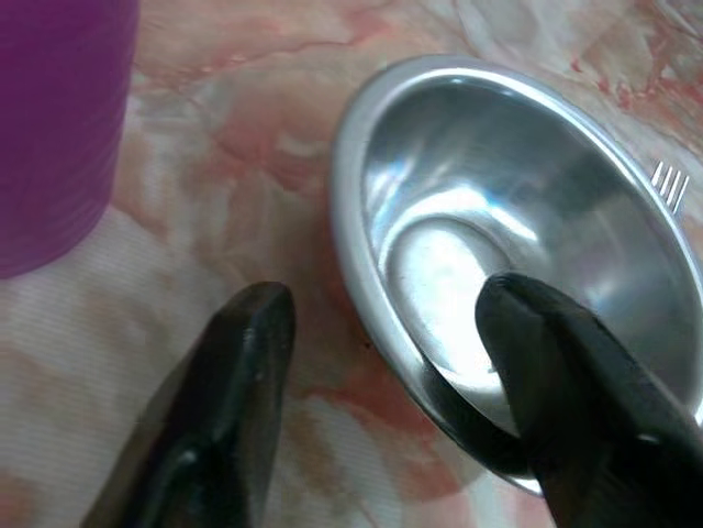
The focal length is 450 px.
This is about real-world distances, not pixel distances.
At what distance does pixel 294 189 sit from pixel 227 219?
0.026 metres

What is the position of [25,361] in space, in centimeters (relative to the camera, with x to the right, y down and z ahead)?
(-7.3, 2.1, 9.8)

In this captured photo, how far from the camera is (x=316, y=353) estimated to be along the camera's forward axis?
0.125m

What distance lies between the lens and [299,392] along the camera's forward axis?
4.68 inches

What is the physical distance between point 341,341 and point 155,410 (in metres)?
0.072

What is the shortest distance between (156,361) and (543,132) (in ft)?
0.440

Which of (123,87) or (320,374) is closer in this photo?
(123,87)

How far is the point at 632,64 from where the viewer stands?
0.987 feet

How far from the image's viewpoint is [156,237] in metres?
0.123

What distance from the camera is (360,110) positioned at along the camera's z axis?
0.351 feet

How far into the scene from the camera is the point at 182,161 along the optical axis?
0.137 metres

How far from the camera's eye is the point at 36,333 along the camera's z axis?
0.101 m

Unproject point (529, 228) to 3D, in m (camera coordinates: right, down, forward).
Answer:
(0.064, -0.013, 0.163)

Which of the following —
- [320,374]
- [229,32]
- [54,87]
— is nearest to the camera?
[54,87]

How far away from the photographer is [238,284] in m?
0.126

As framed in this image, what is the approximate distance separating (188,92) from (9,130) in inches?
3.63

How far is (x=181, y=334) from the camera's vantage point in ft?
0.374

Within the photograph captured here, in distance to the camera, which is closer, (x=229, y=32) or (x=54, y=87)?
(x=54, y=87)

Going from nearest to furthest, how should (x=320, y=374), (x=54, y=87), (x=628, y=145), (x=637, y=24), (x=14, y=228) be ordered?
1. (x=54, y=87)
2. (x=14, y=228)
3. (x=320, y=374)
4. (x=628, y=145)
5. (x=637, y=24)

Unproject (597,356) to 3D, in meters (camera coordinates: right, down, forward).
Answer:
(0.036, 0.014, 0.066)

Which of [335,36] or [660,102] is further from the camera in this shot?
[660,102]

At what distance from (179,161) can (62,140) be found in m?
0.063
